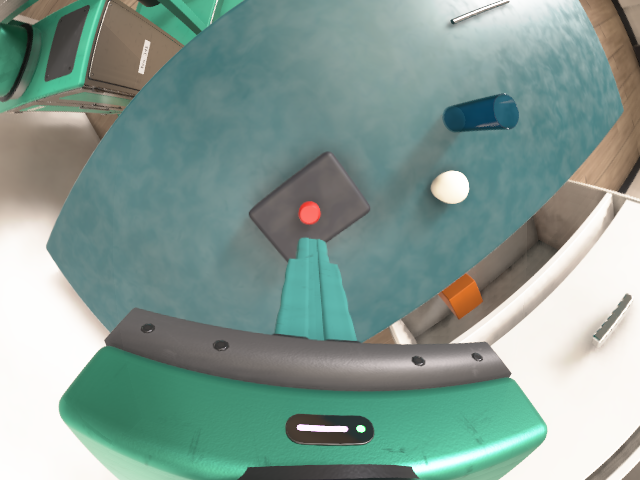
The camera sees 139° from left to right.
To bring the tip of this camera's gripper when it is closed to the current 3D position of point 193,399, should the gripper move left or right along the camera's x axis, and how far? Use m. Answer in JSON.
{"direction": "left", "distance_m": 0.020}

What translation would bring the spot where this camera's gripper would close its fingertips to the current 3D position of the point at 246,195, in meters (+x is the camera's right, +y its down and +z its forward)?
(-0.103, -0.077, 0.173)

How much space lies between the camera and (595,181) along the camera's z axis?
112.7 cm

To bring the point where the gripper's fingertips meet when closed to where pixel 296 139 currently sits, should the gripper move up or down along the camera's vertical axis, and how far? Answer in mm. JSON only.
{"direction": "up", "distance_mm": 154}

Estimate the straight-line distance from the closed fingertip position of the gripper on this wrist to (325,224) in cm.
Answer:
14.5

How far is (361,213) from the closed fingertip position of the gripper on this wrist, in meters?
0.158

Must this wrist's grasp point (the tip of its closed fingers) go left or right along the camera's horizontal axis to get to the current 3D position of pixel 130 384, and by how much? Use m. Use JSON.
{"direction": "left", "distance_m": 0.037}

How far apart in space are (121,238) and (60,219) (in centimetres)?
19.7

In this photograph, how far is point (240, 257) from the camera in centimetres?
41.2

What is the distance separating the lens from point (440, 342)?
785 millimetres

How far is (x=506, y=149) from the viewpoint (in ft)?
1.204

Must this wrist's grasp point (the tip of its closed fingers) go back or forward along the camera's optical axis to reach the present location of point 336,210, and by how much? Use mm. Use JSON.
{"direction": "forward", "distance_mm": 135}

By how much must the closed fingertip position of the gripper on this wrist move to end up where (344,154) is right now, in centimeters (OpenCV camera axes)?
(4.3, -13.4, 16.0)

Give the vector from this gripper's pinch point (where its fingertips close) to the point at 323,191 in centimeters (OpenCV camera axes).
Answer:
(1.2, -7.2, 12.6)

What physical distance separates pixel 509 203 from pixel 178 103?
1.941ft

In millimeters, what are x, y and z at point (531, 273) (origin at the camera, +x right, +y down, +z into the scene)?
(738, 117, 709)

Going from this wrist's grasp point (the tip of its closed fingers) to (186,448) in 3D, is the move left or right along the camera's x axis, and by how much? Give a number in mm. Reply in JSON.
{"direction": "left", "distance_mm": 18}

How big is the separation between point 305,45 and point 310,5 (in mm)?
75

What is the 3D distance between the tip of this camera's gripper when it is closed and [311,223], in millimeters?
130

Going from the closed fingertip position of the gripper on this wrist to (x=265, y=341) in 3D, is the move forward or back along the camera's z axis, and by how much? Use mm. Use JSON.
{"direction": "back", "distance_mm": 136}
